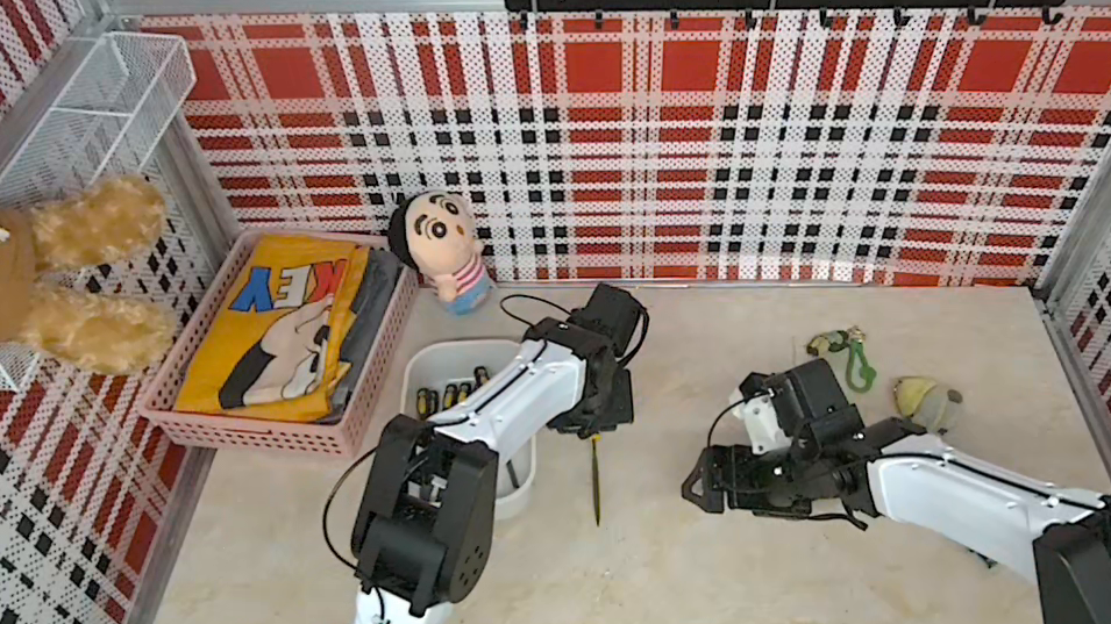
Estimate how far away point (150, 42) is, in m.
0.904
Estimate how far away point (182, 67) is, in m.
0.923
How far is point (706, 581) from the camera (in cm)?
94.8
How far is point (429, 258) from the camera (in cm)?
110.8
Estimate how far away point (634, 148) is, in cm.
111.9
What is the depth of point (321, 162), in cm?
112.7
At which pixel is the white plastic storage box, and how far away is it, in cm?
(431, 363), 107.9 cm
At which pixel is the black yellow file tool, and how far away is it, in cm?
(593, 459), 104.7 cm
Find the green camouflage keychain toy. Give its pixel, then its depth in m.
(819, 344), 1.155 m
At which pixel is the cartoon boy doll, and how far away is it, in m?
(431, 231), 1.103 m
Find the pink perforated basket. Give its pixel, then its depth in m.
(269, 339), 1.086 m
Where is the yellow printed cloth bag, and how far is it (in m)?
(282, 331), 1.091 m
